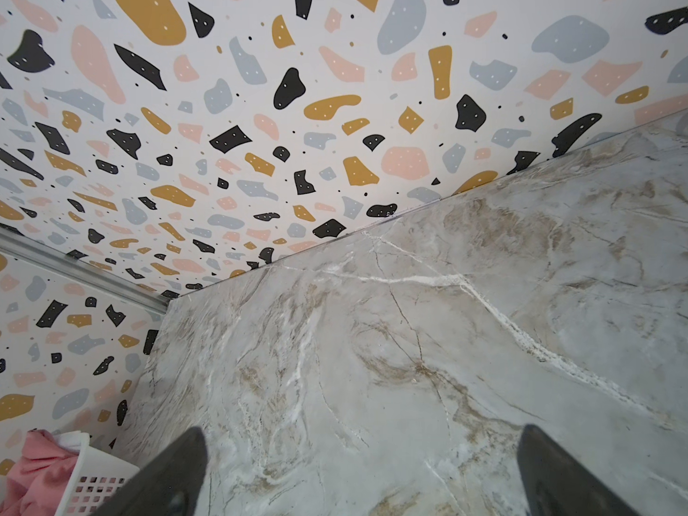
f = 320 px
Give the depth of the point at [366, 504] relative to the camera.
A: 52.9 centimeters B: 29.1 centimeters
B
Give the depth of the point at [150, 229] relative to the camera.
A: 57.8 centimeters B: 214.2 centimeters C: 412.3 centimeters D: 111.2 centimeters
A
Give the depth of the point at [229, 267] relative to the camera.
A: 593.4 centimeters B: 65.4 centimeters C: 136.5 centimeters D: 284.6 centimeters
B
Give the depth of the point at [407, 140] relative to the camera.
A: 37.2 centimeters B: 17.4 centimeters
A
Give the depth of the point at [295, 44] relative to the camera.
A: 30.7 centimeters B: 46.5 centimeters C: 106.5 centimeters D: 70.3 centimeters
A
